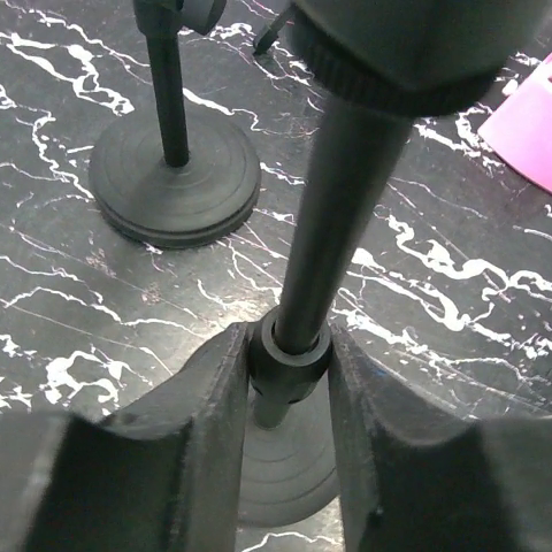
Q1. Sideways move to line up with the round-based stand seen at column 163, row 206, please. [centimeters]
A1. left: 8.2

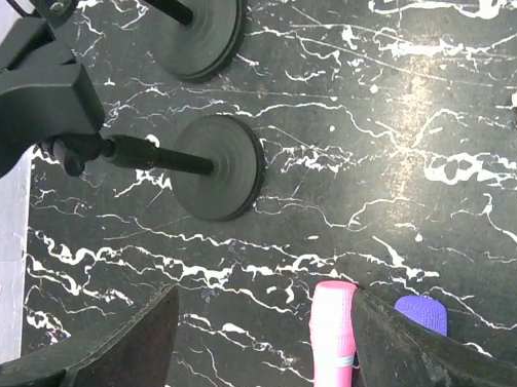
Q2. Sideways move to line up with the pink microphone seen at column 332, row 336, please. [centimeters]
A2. right: 5.6

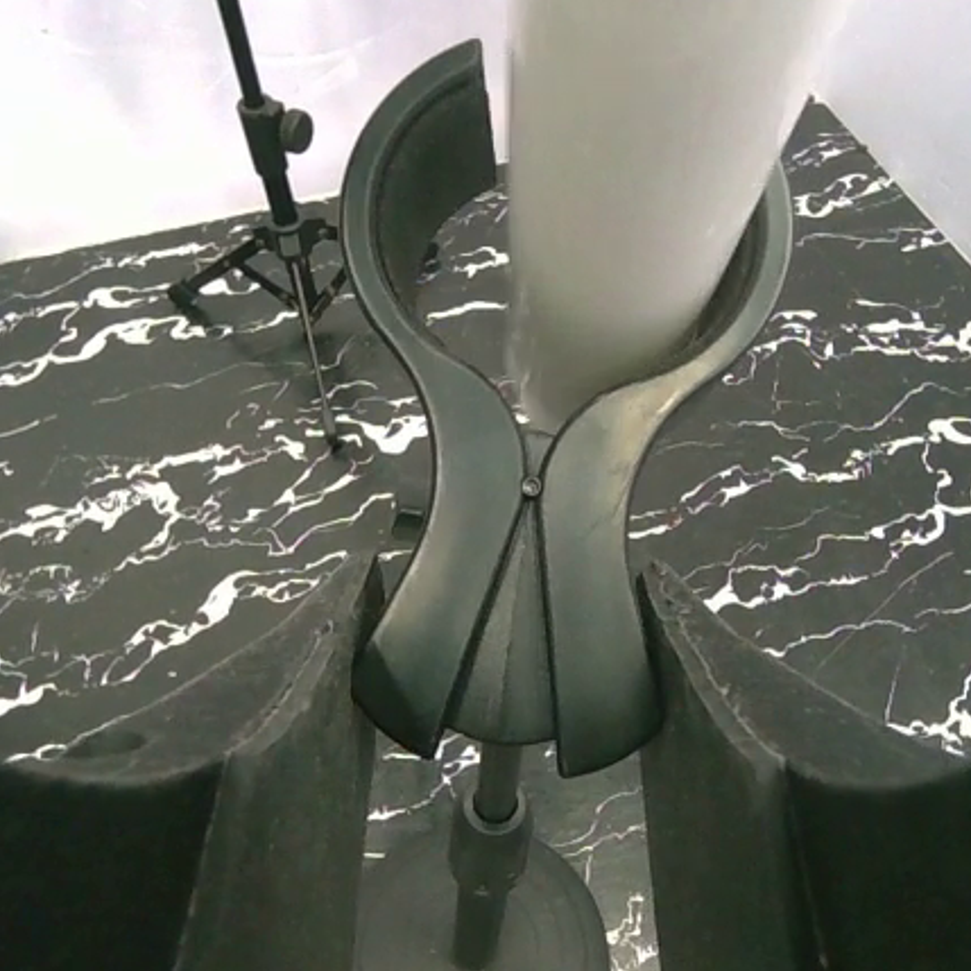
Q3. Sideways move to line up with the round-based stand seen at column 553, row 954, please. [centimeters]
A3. right: 1.5

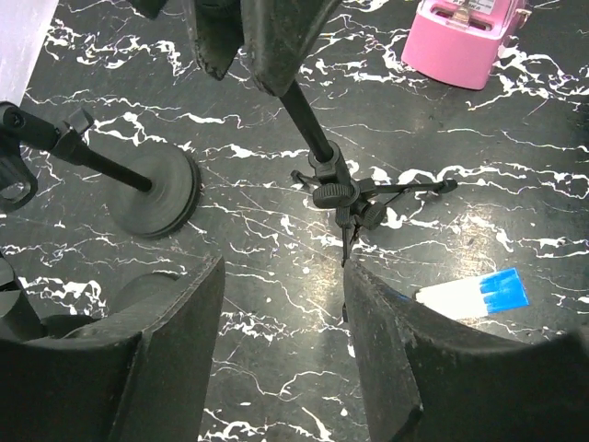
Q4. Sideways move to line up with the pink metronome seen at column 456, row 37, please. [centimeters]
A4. right: 15.8

